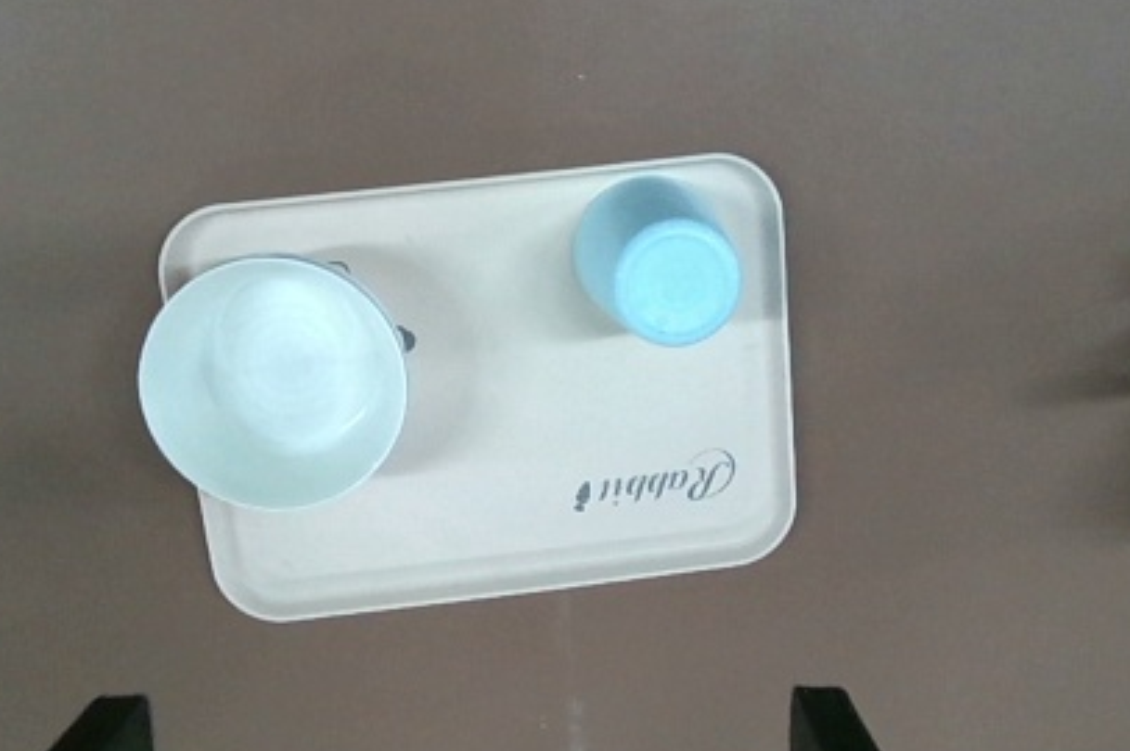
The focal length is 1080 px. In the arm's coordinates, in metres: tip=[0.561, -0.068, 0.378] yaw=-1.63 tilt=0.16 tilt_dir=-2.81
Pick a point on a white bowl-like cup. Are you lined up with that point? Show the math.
White bowl-like cup: at (274, 368)
Spot straight below the gripper: (476, 248)
Gap right in the image ≈ -0.100 m
Gap up in the image ≈ -0.052 m
Image right, in the arm's axes = (cos(yaw), sin(yaw)) = (cos(-1.63), sin(-1.63)) = (-0.059, -0.998)
Image up, in the arm's axes = (-sin(yaw), cos(yaw)) = (0.998, -0.059)
Move = gap right × image right + gap up × image up = -0.100 × (-0.059, -0.998) + (-0.052) × (0.998, -0.059) = (-0.046, 0.103) m
Goal = tip + move = (0.561, -0.068) + (-0.046, 0.103) = (0.515, 0.035) m
Length of the move = √((-0.046)² + 0.103²) = 0.113 m
Lined up (within 0.02 m)? 0.113 ≥ 0.02, so no
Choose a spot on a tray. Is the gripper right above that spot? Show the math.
Tray: at (571, 451)
Spot straight below the gripper: (476, 248)
Gap right in the image ≈ 0.045 m
Gap up in the image ≈ -0.108 m
Image right, in the arm's axes = (cos(yaw), sin(yaw)) = (cos(-1.63), sin(-1.63)) = (-0.059, -0.998)
Image up, in the arm's axes = (-sin(yaw), cos(yaw)) = (0.998, -0.059)
Move = gap right × image right + gap up × image up = 0.045 × (-0.059, -0.998) + (-0.108) × (0.998, -0.059) = (-0.110, -0.039) m
Goal = tip + move = (0.561, -0.068) + (-0.110, -0.039) = (0.451, -0.107) m
Length of the move = √((-0.110)² + (-0.039)²) = 0.117 m
Lined up (within 0.02 m)? 0.117 ≥ 0.02, so no
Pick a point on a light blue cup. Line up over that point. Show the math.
Light blue cup: at (658, 262)
Spot straight below the gripper: (476, 248)
Gap right in the image ≈ 0.077 m
Gap up in the image ≈ 0.007 m
Image right, in the arm's axes = (cos(yaw), sin(yaw)) = (cos(-1.63), sin(-1.63)) = (-0.059, -0.998)
Image up, in the arm's axes = (-sin(yaw), cos(yaw)) = (0.998, -0.059)
Move = gap right × image right + gap up × image up = 0.077 × (-0.059, -0.998) + 0.007 × (0.998, -0.059) = (0.002, -0.077) m
Goal = tip + move = (0.561, -0.068) + (0.002, -0.077) = (0.563, -0.145) m
Length of the move = √(0.002² + (-0.077)²) = 0.077 m
Lined up already (within 0.02 m)? 0.077 ≥ 0.02, so no
